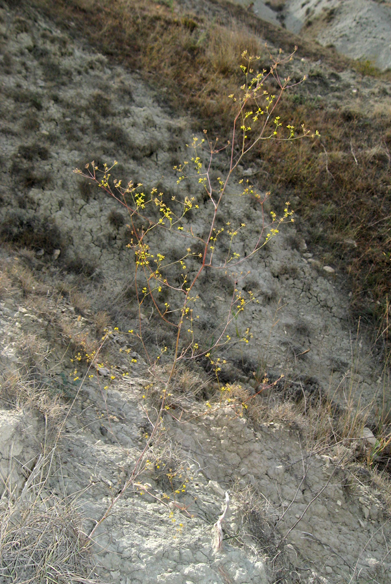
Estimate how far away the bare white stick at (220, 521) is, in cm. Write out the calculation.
Opposite edges: (226, 491), (215, 551)
True size ~ 38.0 cm
Apparent size = sqrt((226 - 215)**2 + (551 - 491)**2) = 61 px
Focal length ~ 370 px
Distance = focal length * true size / apparent size = 370 * 38.0 / 61 = 230.5 cm
